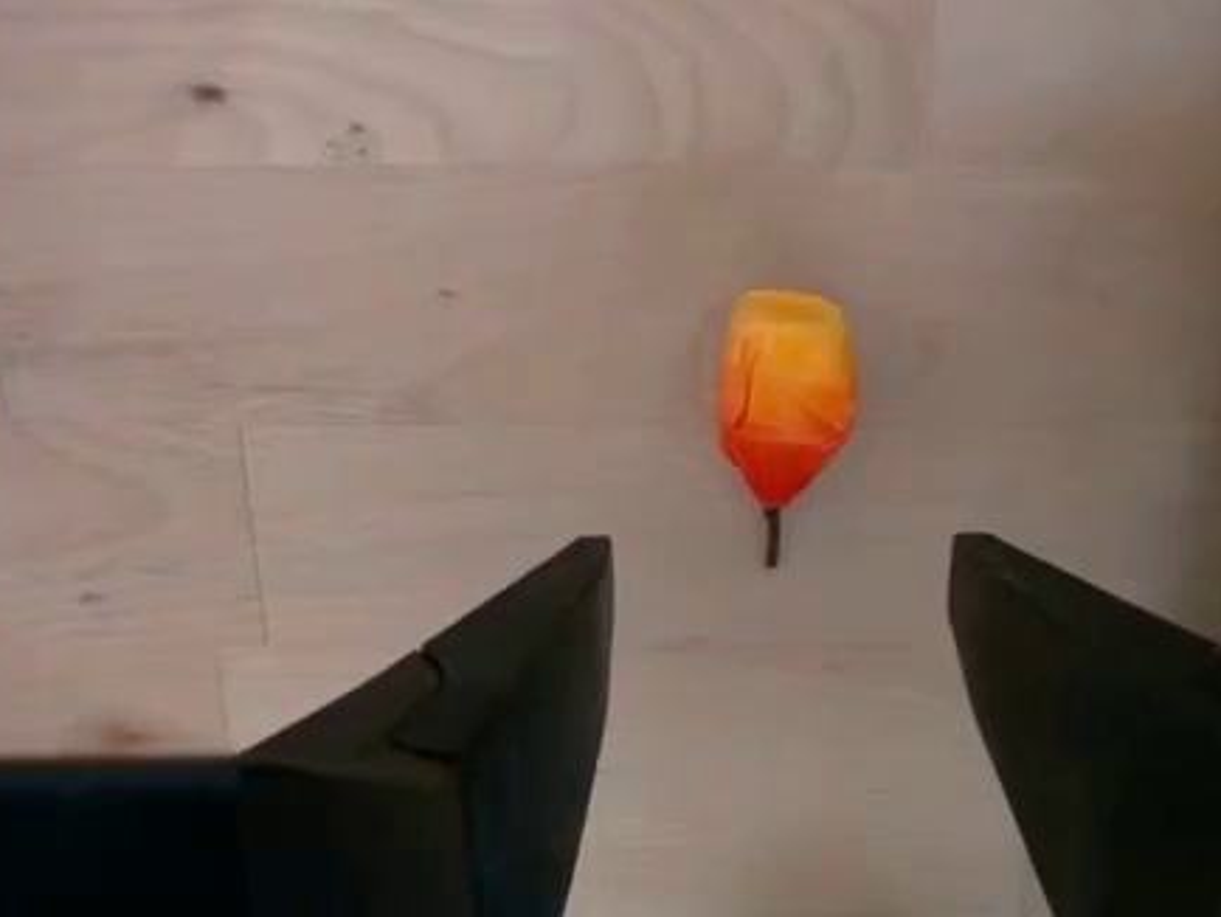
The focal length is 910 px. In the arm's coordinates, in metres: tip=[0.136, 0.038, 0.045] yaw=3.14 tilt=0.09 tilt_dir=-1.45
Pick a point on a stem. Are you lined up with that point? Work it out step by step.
Stem: at (772, 541)
Spot straight below the gripper: (758, 461)
Offset right in the picture ~ 0.004 m
Offset up in the picture ~ -0.021 m
Picture right, in the arm's axes = (cos(yaw), sin(yaw)) = (cos(3.14), sin(3.14)) = (-1.000, 0.002)
Picture up, in the arm's axes = (-sin(yaw), cos(yaw)) = (-0.002, -1.000)
Move = offset right * picture right + offset up * picture up = 0.004 * (-1.000, 0.002) + (-0.021) * (-0.002, -1.000) = (-0.004, 0.021) m
Goal = tip + move = (0.136, 0.038) + (-0.004, 0.021) = (0.132, 0.059) m
Distance to move = sqrt((-0.004)**2 + 0.021**2) = 0.021 m
Lined up (within 0.02 m)? 0.021 >= 0.02, so no
